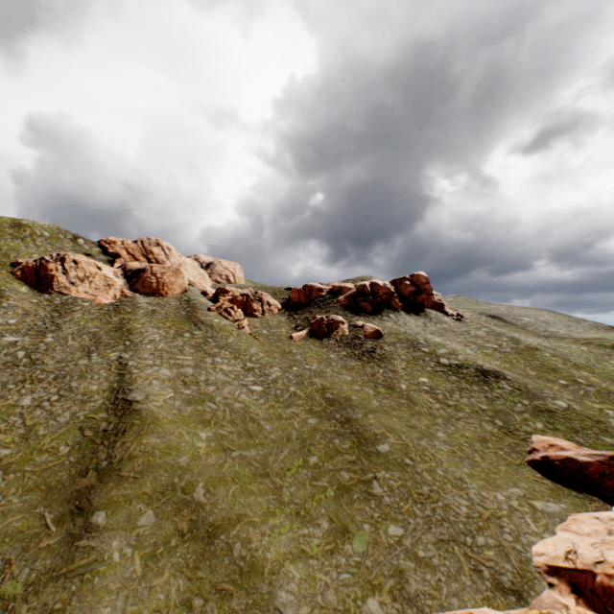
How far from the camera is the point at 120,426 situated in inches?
994

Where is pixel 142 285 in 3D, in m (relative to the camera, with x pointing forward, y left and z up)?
(52.62, 28.20, 3.70)

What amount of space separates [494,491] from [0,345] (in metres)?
49.6

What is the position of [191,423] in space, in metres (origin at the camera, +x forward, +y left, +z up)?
(27.02, 10.17, -10.26)

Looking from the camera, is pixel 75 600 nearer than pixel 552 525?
Yes

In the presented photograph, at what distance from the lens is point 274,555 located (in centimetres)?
1803

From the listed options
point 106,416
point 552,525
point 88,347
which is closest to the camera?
point 552,525

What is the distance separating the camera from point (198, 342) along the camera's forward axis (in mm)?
40500

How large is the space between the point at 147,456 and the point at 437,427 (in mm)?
26035

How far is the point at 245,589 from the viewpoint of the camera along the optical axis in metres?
16.4

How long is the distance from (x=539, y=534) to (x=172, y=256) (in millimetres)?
80919

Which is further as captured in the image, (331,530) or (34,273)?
(34,273)

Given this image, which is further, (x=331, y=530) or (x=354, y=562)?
(x=331, y=530)

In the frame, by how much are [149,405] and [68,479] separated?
7.33 m

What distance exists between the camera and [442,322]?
56656 millimetres

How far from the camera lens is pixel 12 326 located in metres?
36.8

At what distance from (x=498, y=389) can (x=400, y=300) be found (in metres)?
26.4

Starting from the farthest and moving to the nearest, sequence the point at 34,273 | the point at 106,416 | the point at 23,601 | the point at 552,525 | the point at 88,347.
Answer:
the point at 34,273 > the point at 88,347 > the point at 106,416 > the point at 552,525 > the point at 23,601

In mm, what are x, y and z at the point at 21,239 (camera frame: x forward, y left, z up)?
(56844, 52847, 12523)

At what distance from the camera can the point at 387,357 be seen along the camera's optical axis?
42.7m

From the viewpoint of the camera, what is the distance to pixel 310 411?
31906 millimetres

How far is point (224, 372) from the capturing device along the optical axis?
36188mm

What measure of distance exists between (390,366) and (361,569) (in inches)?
1010
